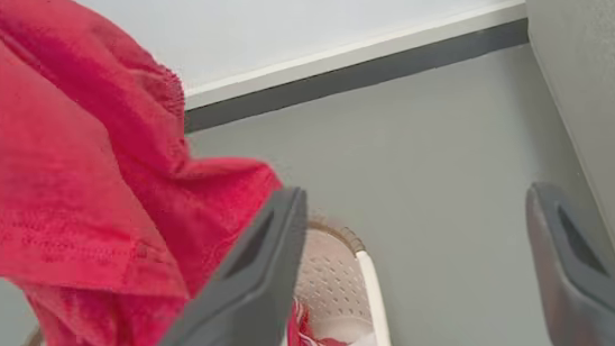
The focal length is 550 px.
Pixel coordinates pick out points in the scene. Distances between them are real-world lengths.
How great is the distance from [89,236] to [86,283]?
17mm

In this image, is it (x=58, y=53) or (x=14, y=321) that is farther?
(x=14, y=321)

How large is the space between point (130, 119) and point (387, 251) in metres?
0.389

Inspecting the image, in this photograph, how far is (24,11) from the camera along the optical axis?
242 millimetres

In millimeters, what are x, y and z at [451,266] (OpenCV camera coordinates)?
(148, 98, 552)

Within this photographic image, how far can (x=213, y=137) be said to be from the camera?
815 mm

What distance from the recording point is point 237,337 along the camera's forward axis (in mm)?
87

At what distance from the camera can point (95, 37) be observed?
25.7 cm

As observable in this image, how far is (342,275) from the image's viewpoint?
1.629ft

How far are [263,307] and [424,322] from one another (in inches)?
18.47

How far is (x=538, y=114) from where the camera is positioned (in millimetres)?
625

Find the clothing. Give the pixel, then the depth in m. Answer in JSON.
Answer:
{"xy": [42, 158], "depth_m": 0.219}

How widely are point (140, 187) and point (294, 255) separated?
18.3 centimetres

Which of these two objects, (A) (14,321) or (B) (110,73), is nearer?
(B) (110,73)

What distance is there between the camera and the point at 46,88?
227 millimetres

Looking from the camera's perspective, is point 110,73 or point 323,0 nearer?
point 110,73

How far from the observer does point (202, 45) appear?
2.414ft

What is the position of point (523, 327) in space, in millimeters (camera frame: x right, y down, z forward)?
(199, 146, 482)
